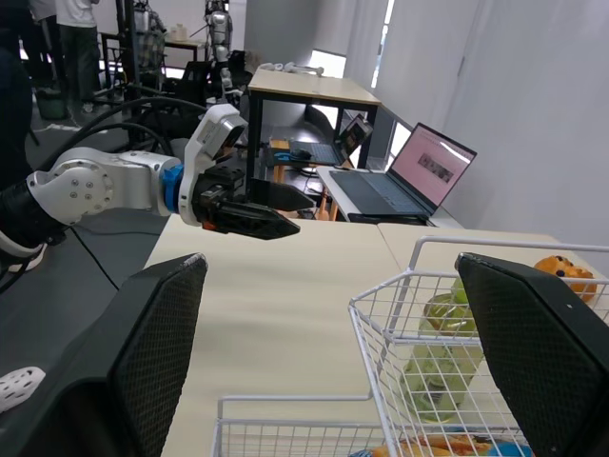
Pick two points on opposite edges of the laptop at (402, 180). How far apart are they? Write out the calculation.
True size ≈ 34.3 cm
Edge pixels: (357, 206), (465, 147)
Apparent size = √((465 - 357)² + (206 - 147)²) = 123 px
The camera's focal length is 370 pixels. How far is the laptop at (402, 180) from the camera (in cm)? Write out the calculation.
Depth = focal length · true size / apparent size = 370 · 34.3 / 123 = 103.2 cm
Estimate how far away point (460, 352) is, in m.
0.298
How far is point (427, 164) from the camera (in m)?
1.137
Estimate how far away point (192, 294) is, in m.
0.090
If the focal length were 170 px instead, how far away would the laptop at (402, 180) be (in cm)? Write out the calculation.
Depth = focal length · true size / apparent size = 170 · 34.3 / 123 = 47.4 cm
